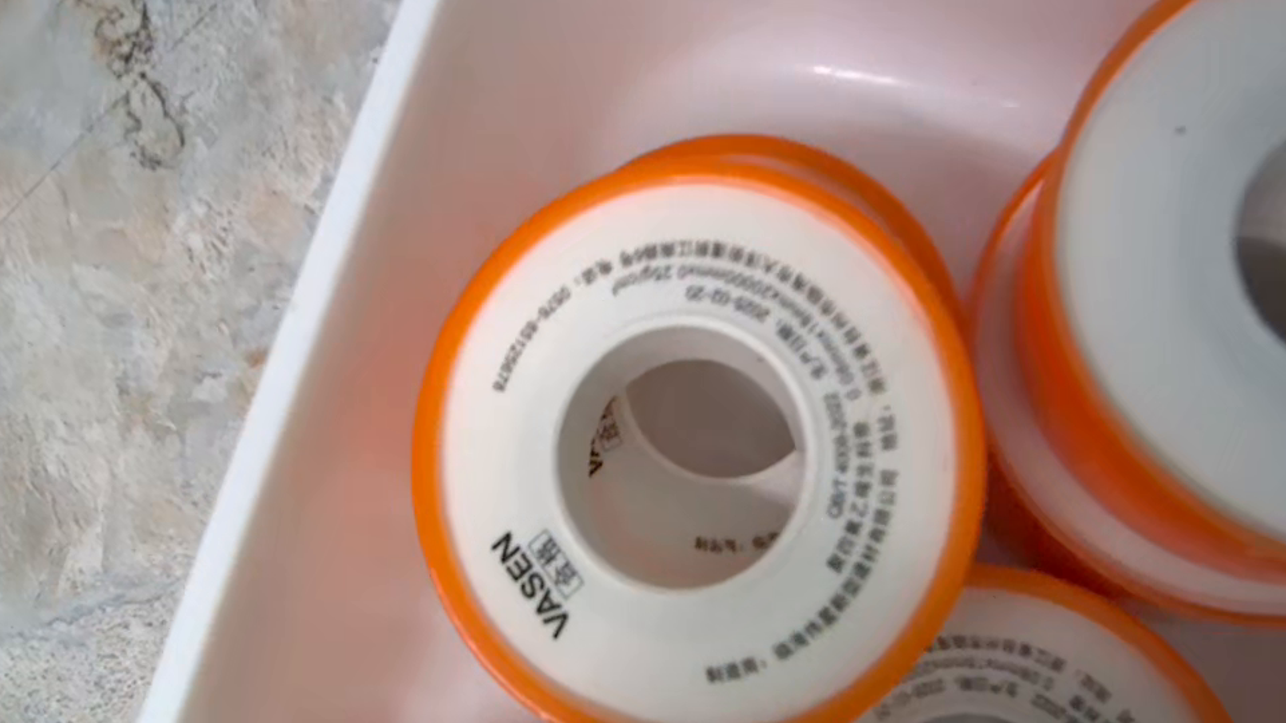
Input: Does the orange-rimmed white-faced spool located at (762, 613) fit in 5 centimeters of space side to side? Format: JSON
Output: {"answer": false}
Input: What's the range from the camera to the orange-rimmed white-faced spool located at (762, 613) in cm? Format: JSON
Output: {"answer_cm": 10.9}
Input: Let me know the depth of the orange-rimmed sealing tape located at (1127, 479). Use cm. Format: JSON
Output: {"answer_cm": 11.0}
